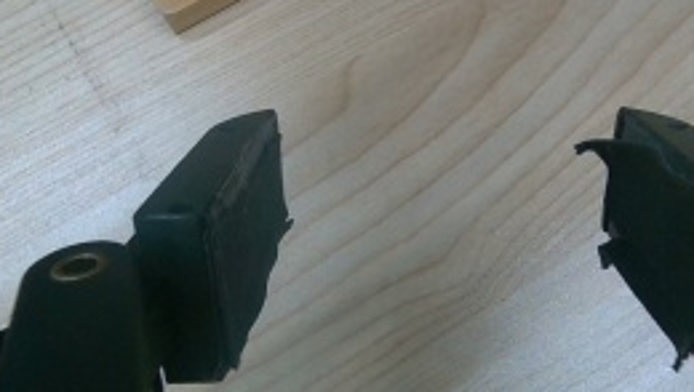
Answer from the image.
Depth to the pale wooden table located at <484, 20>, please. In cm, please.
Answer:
18.2 cm.
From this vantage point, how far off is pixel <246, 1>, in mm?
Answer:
188 mm.
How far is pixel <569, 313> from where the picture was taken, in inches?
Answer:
6.2 in.
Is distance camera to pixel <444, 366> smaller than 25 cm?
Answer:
Yes.
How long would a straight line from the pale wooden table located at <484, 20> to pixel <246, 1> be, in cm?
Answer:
7.7 cm.
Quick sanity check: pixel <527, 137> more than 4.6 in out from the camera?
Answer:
Yes.
